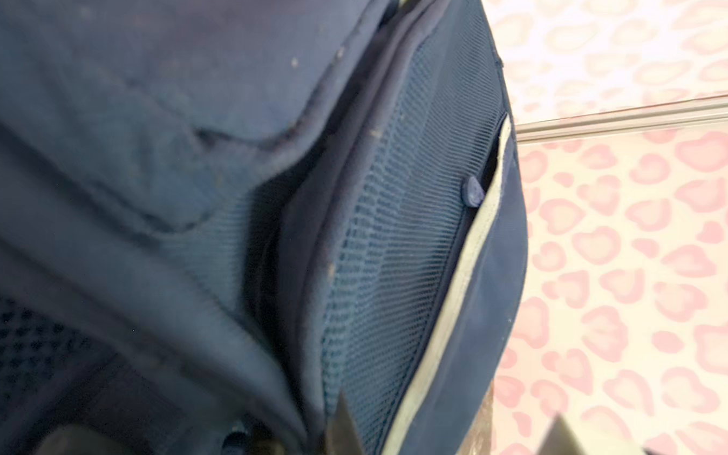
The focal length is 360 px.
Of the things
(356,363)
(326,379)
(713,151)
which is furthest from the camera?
(713,151)

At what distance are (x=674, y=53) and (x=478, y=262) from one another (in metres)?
0.668

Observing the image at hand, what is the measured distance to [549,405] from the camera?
0.761 metres

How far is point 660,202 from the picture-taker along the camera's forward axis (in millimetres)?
761

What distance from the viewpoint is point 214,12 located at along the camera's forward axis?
58 mm

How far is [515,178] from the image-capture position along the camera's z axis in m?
0.243

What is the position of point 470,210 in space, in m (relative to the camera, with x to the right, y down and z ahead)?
(0.052, -0.009, 0.197)

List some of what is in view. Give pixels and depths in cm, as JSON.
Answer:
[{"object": "bag", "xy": [189, 73], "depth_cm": 5.2}]

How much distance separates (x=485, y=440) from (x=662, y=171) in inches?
22.06

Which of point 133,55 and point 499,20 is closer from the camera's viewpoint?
point 133,55

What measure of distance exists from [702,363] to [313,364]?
82.6 centimetres

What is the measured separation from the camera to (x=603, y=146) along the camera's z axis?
82.1 centimetres

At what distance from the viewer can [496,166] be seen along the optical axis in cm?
21.8

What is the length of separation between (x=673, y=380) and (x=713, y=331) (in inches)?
3.75

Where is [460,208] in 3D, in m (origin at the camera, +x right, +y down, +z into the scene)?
(0.045, -0.010, 0.190)

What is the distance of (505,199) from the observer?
232mm

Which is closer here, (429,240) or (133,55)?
(133,55)

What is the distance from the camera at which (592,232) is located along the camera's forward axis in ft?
2.613
